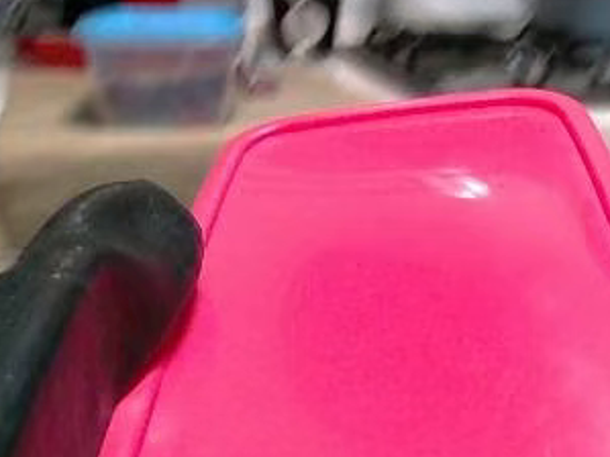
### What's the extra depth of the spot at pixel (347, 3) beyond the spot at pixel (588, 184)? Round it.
101cm

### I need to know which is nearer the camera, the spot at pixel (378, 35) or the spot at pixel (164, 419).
The spot at pixel (164, 419)

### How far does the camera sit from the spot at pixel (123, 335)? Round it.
8cm

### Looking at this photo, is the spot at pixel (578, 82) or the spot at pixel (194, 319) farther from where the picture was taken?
The spot at pixel (578, 82)

